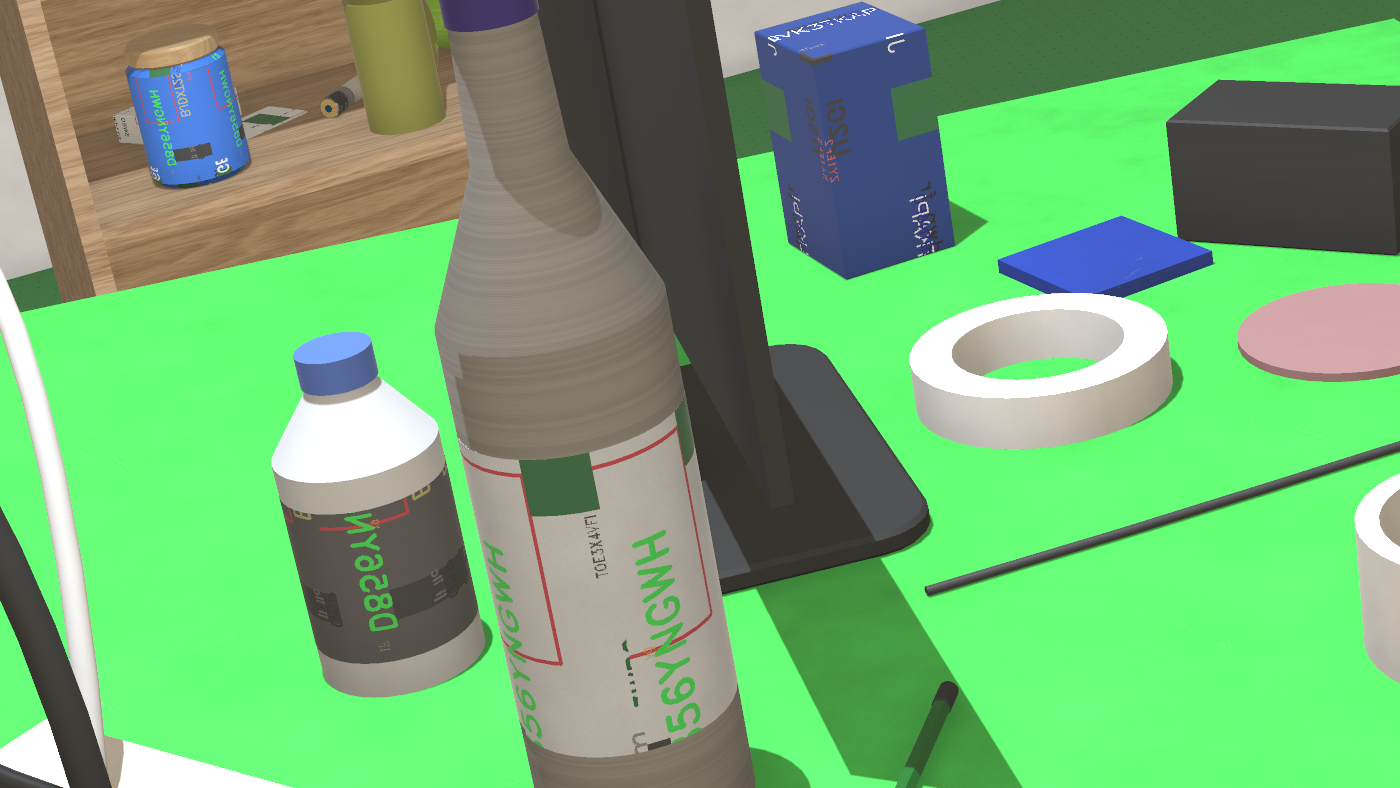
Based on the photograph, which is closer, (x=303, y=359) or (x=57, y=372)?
(x=303, y=359)

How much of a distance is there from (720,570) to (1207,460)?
0.209m

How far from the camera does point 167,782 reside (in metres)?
0.831

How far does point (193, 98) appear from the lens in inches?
87.36

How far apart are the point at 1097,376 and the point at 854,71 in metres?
0.253

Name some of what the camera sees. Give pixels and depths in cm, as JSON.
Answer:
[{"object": "box", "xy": [856, 138], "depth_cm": 136.2}, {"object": "block", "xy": [1289, 166], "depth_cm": 130.8}]

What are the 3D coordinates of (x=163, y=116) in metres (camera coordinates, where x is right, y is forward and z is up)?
(-0.432, 2.223, 0.223)

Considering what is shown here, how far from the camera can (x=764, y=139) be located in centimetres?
415.4

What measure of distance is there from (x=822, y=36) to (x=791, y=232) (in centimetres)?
11.5

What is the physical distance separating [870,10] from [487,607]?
17.05 inches

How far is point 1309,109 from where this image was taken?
131.5 centimetres

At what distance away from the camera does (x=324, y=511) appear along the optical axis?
1.034m

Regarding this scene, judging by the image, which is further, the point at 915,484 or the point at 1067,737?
the point at 915,484

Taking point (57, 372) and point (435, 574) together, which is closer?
point (435, 574)

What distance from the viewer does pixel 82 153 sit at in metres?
2.396

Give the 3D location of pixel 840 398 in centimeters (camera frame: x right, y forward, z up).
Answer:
(6.2, 122.7, -0.2)

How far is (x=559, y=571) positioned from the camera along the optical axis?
888 mm

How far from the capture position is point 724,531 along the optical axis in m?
1.124
